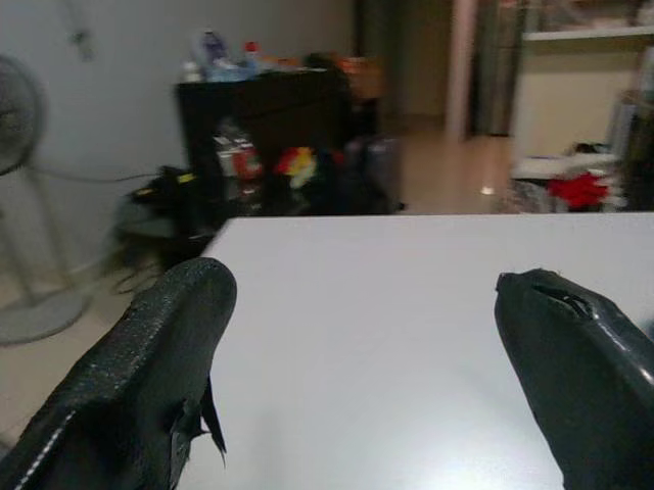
- true distance the surface at 419,407 to the surface at 462,474: 6.0 cm
- the surface at 182,440 distance to camera: 7.4 cm
- the surface at 551,281 depth value: 8.2 cm
- the surface at 448,417 depth value: 32.1 cm
- shallower of the surface at 462,474 and the surface at 419,407: the surface at 462,474
- the surface at 351,469 depth: 28.5 cm
